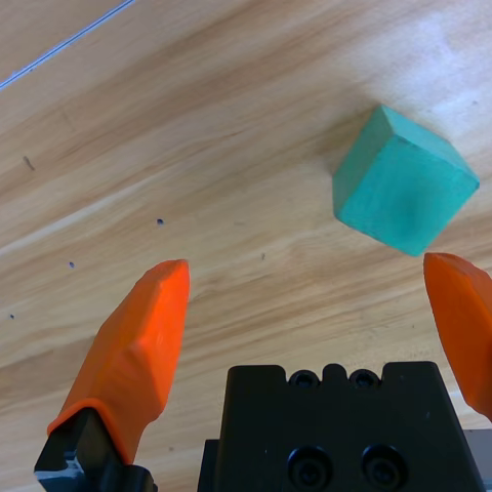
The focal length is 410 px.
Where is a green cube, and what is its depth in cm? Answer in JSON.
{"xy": [403, 181], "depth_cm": 14.9}
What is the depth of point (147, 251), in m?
0.23
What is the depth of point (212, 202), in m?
0.21
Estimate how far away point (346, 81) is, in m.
0.17
